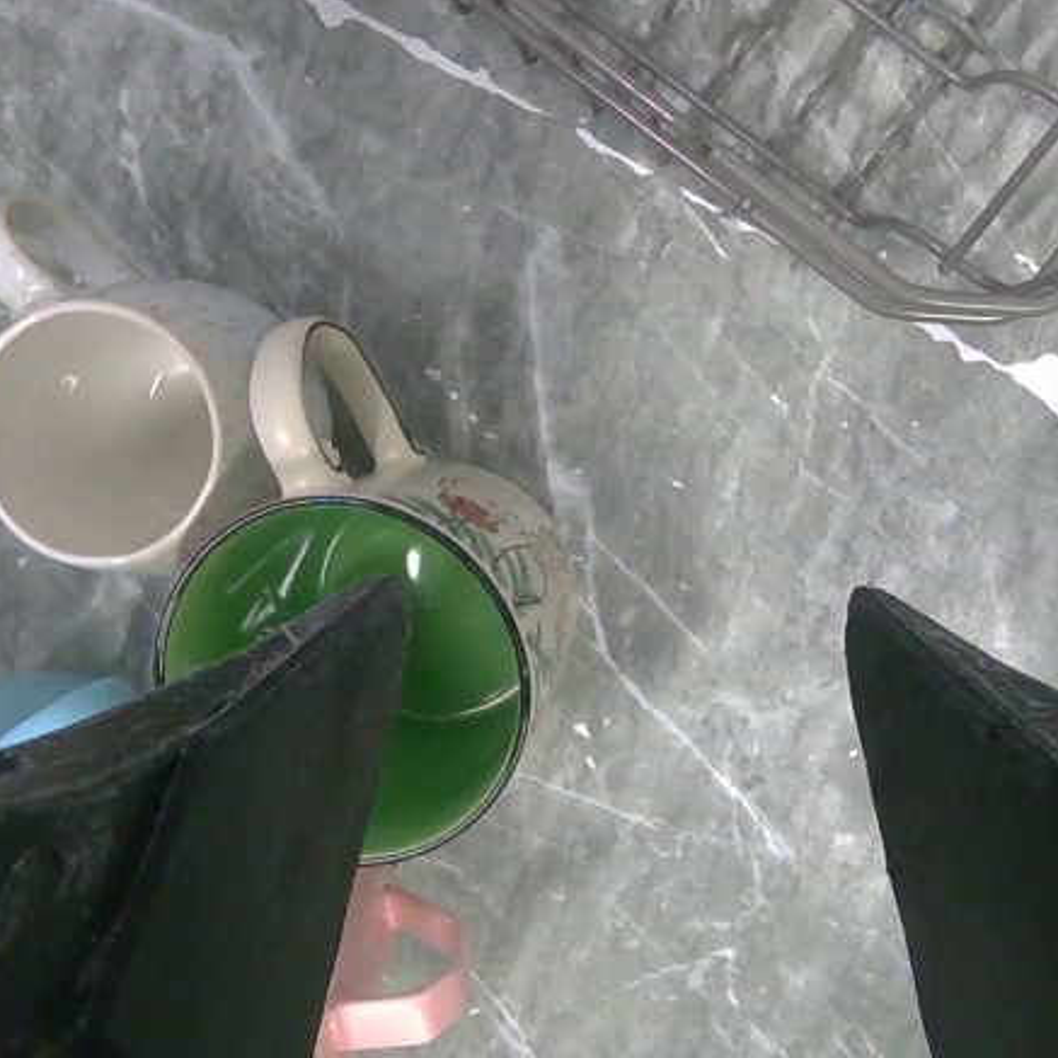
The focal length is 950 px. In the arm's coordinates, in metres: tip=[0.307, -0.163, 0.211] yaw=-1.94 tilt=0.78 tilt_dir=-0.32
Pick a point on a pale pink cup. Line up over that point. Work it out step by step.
Pale pink cup: pixel (361, 1020)
Where the gripper would land: (674, 486)
Gap right in the image: about -0.087 m
Gap up in the image: about -0.145 m
Image right, in the arm's axes = (cos(yaw), sin(yaw)) = (cos(-1.94), sin(-1.94)) = (-0.361, -0.933)
Image up, in the arm's axes = (-sin(yaw), cos(yaw)) = (0.933, -0.361)
Move = gap right * image right + gap up * image up = -0.087 * (-0.361, -0.933) + (-0.145) * (0.933, -0.361) = (-0.104, 0.134) m
Goal = tip + move = (0.307, -0.163) + (-0.104, 0.134) = (0.203, -0.029) m
Distance to move = sqrt((-0.104)^2 + 0.134^2) = 0.170 m
Lined up to begin with (within 0.02 m)? 0.170 >= 0.02, so no
